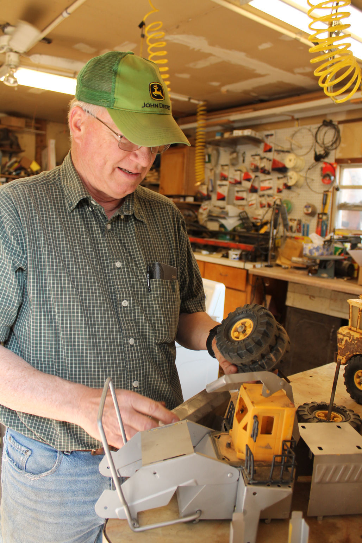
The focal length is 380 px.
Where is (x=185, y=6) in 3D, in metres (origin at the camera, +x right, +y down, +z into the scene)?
(0.03, -1.83, 2.63)

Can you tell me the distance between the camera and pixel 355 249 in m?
3.25

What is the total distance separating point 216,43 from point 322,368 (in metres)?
2.82

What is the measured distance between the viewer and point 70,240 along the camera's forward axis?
3.59ft

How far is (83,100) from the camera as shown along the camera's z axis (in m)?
1.06

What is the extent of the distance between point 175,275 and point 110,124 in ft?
1.66

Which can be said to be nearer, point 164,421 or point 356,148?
point 164,421

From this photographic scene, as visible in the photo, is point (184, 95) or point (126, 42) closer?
point (126, 42)

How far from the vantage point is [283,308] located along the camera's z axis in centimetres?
441

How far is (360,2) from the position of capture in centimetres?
227

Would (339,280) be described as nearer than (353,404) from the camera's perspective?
No

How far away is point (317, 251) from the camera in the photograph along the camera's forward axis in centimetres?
343

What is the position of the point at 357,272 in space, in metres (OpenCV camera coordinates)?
(1.60, 0.01, 3.44)

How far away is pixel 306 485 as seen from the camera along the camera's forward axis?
0.89 metres

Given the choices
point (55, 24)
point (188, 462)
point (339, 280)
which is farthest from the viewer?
point (339, 280)

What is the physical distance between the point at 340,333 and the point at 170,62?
11.0ft

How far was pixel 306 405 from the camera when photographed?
111 centimetres

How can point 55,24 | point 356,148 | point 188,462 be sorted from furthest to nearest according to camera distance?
point 356,148, point 55,24, point 188,462

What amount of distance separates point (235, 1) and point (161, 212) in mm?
1596

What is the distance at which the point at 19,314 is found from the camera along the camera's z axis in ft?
3.37

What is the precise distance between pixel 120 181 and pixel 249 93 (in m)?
4.11

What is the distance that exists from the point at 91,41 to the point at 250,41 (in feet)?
4.79

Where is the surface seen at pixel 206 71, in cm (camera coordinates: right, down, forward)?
(26, -206, 392)
